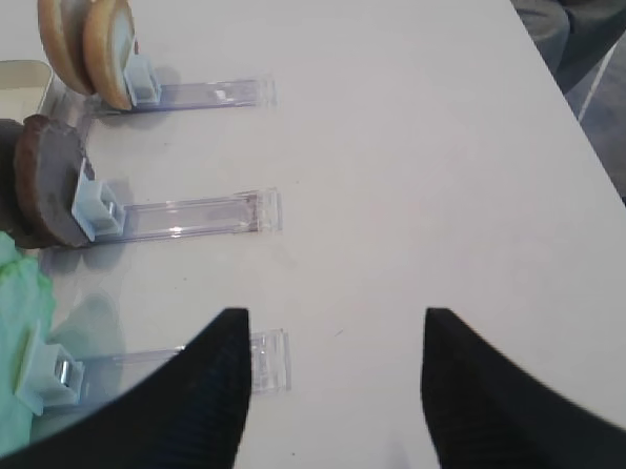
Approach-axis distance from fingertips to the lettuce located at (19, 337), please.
0.139 m.
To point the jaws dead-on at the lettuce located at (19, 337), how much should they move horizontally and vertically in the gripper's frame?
0.172 m to the left, 0.087 m down.
